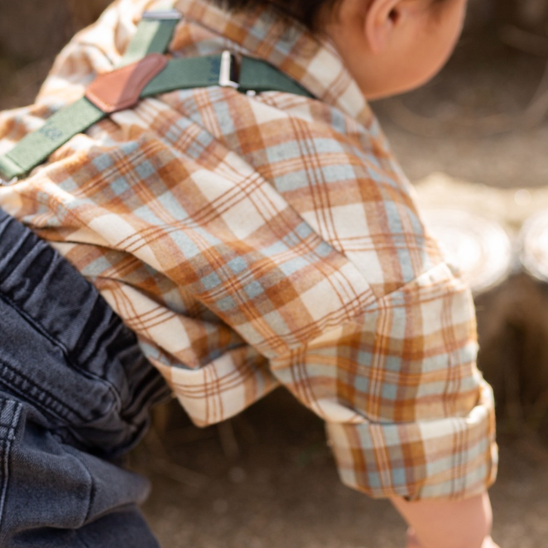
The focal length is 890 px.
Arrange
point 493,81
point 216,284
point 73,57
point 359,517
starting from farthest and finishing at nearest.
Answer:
point 493,81, point 359,517, point 73,57, point 216,284

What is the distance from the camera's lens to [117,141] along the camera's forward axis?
2.91 feet

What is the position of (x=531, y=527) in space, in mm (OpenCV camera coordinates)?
(437, 431, 1537)

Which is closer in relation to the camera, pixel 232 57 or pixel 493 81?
pixel 232 57

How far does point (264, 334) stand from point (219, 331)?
64 mm

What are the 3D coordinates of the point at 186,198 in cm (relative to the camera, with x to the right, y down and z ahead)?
(-9, -7, 86)

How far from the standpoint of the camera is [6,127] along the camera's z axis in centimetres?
99

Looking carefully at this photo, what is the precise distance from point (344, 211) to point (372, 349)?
14 centimetres

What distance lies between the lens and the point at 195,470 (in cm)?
168

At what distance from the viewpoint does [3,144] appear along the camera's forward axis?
0.97 m

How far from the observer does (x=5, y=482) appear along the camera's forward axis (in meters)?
0.81

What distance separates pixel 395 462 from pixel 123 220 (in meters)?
0.37

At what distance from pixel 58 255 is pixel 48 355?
0.32 feet

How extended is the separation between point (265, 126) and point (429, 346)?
267 millimetres

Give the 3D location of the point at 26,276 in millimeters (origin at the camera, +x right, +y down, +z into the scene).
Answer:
(-237, 2, 847)

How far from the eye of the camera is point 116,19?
108cm

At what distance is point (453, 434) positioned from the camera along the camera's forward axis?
3.00 feet

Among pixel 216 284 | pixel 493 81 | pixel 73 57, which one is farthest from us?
pixel 493 81

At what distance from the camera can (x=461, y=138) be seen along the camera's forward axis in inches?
91.0

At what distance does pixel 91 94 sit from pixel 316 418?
97cm

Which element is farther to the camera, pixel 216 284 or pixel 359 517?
pixel 359 517

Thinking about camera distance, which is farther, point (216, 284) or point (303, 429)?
point (303, 429)

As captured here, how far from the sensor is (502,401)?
174 cm
